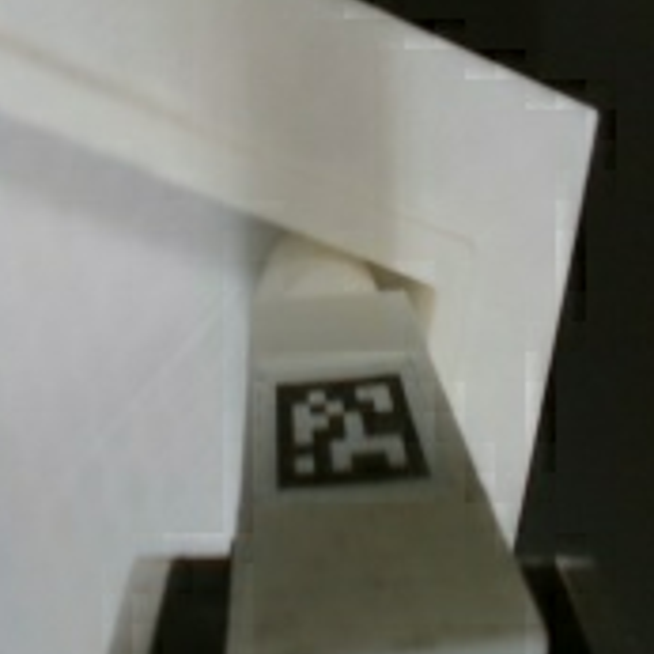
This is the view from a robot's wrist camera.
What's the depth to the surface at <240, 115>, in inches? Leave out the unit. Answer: 4.4
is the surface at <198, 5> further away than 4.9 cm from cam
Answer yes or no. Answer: Yes.
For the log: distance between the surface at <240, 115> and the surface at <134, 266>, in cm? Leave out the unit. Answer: 4.4
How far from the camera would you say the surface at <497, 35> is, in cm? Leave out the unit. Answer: 14.3
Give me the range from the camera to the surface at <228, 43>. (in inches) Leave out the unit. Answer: 4.3
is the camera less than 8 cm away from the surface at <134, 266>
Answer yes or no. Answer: No.
